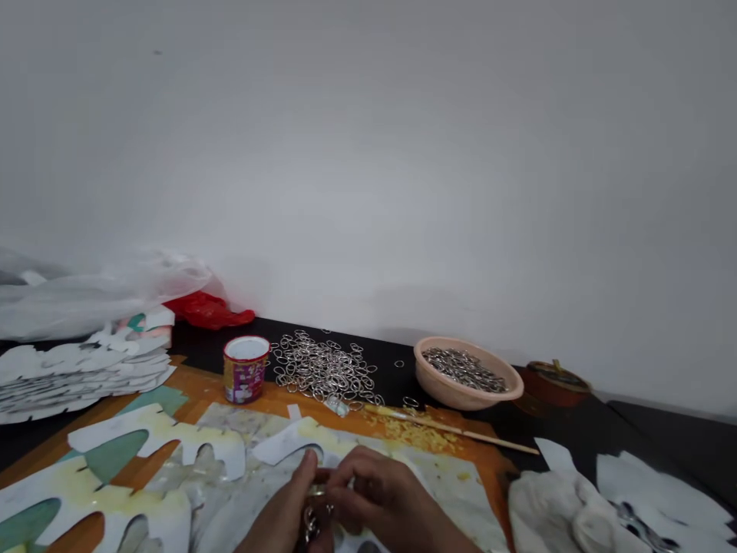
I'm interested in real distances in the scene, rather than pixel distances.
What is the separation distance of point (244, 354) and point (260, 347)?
2.8 centimetres

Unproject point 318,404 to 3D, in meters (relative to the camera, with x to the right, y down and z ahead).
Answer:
(-0.091, 0.299, 0.419)

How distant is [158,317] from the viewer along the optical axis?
0.449 metres

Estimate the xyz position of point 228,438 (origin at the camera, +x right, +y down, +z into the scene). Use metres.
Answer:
(-0.198, 0.307, 0.313)

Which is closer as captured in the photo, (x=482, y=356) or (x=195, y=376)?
(x=195, y=376)

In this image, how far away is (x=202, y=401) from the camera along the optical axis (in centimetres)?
35.6

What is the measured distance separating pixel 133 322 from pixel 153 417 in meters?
0.274

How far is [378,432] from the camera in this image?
39.9cm

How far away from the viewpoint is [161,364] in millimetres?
392

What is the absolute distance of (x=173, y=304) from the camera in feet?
1.596

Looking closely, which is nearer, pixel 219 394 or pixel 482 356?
pixel 219 394

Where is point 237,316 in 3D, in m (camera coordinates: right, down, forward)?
(-0.345, 0.140, 0.579)

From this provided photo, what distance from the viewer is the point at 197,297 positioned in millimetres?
526

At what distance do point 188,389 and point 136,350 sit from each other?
14.6 cm

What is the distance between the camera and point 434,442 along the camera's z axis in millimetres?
410

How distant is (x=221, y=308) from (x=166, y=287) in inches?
5.69

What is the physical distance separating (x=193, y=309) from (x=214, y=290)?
12.1 centimetres

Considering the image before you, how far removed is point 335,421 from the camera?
0.393m

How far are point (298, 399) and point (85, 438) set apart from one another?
296 millimetres

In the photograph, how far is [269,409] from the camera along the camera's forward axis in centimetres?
37.9
